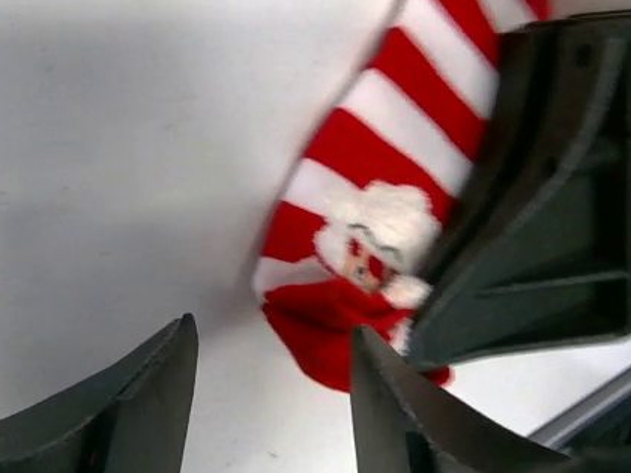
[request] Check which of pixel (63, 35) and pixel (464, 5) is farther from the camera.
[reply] pixel (464, 5)
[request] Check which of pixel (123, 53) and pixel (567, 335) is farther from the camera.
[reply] pixel (567, 335)
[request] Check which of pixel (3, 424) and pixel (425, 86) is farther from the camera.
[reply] pixel (425, 86)
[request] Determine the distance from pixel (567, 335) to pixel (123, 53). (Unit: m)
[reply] 0.162 m
